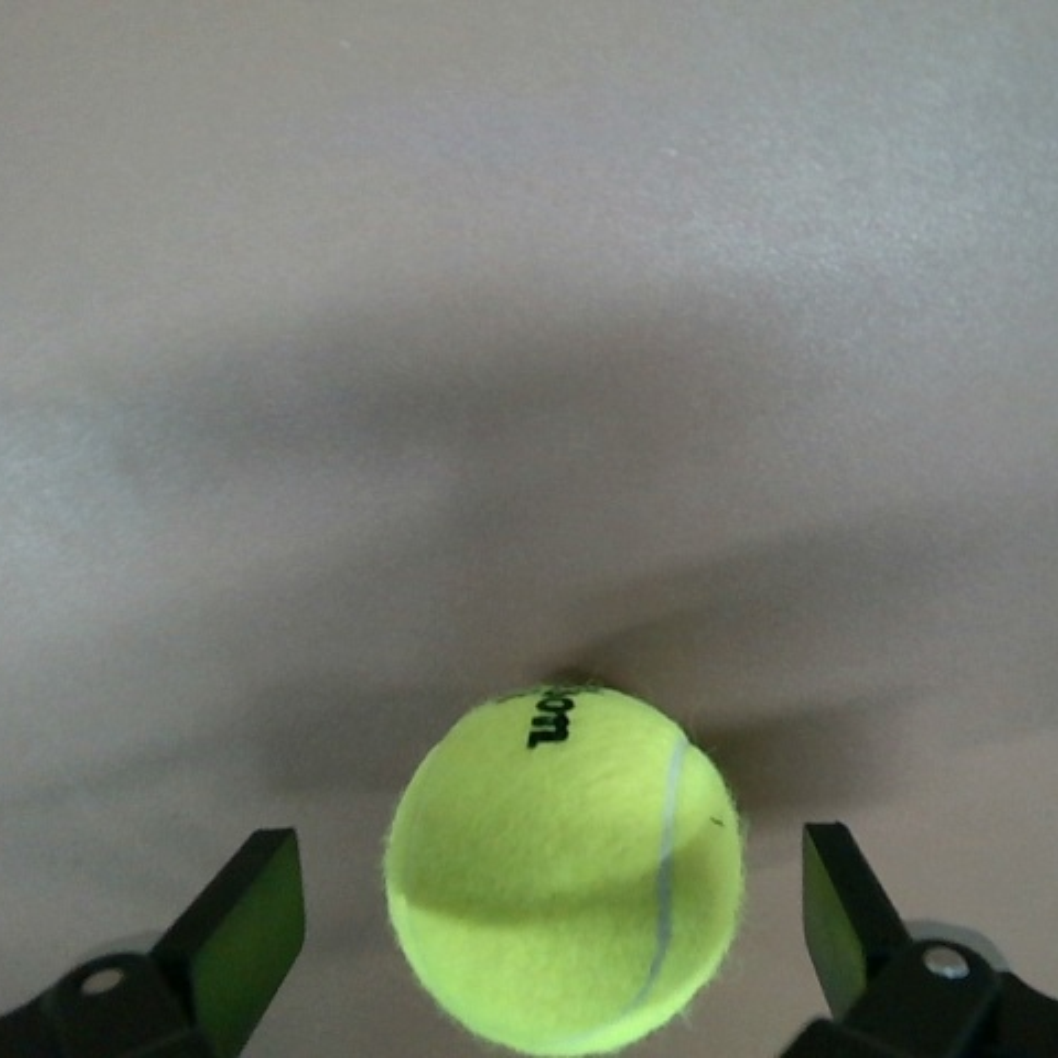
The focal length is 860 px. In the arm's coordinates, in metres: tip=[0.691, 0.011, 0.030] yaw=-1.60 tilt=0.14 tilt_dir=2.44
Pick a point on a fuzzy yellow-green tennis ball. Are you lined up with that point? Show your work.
Fuzzy yellow-green tennis ball: at (565, 867)
Going straight down, the gripper lands at: (553, 842)
Offset right in the image ≈ 0.006 m
Offset up in the image ≈ 0.007 m, after correcting for the viewing angle (in raw pixels, the point is below the landing spot)
Image right, in the arm's axes = (cos(yaw), sin(yaw)) = (cos(-1.60), sin(-1.60)) = (-0.029, -1.000)
Image up, in the arm's axes = (-sin(yaw), cos(yaw)) = (1.000, -0.029)
Move = offset right · image right + offset up · image up = 0.006 · (-0.029, -1.000) + 0.007 · (1.000, -0.029) = (0.007, -0.006) m
New position = tip + move = (0.691, 0.011) + (0.007, -0.006) = (0.698, 0.005) m
Length of the move = √(0.007² + (-0.006)²) = 0.009 m
Lined up (within 0.02 m)? 0.009 < 0.02, so yes
